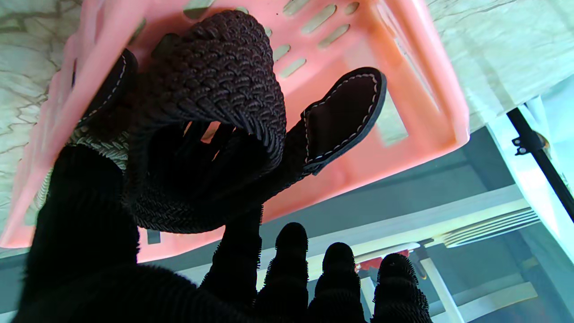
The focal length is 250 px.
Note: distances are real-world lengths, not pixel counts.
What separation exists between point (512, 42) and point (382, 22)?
5.79 inches

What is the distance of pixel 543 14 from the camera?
0.17 m

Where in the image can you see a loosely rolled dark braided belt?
(224, 76)

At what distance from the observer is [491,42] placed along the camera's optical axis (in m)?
0.18

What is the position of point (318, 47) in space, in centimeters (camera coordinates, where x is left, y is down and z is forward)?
(-2.1, -6.8, 13.6)

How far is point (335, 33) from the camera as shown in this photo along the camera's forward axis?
5.16 inches

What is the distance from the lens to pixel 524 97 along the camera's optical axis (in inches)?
12.31

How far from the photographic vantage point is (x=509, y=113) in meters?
0.46

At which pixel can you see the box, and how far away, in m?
(403, 90), 0.122 m

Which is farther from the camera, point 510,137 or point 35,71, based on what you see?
point 510,137

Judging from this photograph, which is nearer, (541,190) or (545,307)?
(545,307)

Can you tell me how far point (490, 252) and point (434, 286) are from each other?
0.448ft

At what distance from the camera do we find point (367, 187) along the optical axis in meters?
0.51

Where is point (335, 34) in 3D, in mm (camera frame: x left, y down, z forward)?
(-29, -73, 131)

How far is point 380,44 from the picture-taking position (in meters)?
0.13

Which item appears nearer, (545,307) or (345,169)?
(345,169)

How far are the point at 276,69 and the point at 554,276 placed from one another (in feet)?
2.13

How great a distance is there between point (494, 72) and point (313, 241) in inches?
13.33

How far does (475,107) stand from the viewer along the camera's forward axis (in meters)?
0.30
